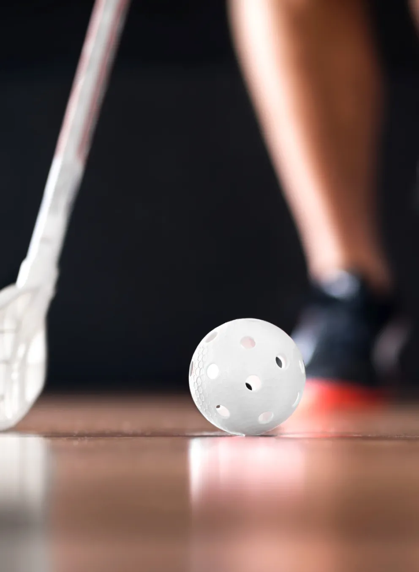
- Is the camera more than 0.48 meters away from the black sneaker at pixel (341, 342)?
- Yep
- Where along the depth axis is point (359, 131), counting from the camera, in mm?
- Roughly 1231 millimeters
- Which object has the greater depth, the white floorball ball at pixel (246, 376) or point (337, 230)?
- Point (337, 230)
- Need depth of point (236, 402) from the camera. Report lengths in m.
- Roughly 0.758 meters
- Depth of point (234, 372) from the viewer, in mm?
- Roughly 756 millimeters
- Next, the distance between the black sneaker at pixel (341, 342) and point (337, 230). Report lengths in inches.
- Roughly 5.5 inches
